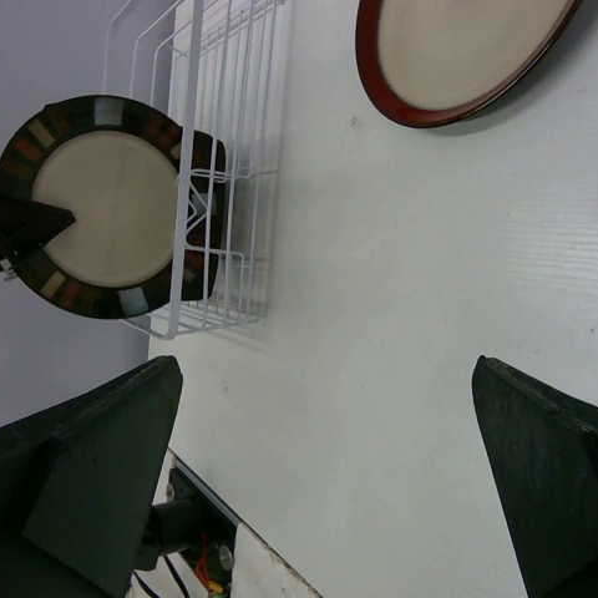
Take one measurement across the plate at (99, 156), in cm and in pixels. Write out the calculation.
Physical size ≈ 21.9 cm
Opposite edges: (77, 313), (91, 96)
Size in the image = √((91 − 77)² + (313 − 96)²) = 217 px
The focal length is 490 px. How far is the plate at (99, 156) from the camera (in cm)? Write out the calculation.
Depth = focal length × physical size ÷ size in the image = 490 × 21.9 ÷ 217 = 49.5 cm
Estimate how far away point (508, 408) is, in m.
0.118
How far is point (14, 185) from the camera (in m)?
0.464
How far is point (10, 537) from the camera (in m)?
0.071
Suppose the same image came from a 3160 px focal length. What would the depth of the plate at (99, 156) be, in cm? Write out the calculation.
Depth = focal length × physical size ÷ size in the image = 3160 × 21.9 ÷ 217 = 318.9 cm
